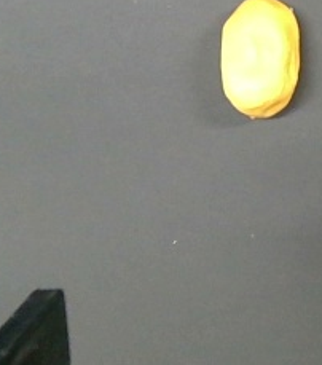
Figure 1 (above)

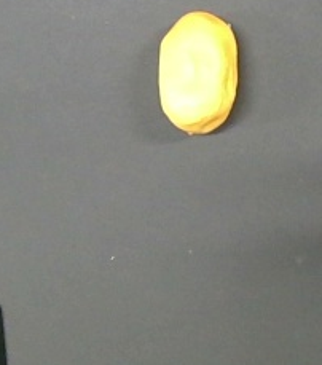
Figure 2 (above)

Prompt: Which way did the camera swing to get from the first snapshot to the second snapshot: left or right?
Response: right

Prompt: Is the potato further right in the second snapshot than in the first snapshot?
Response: no

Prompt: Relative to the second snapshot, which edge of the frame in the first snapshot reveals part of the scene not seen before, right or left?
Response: left

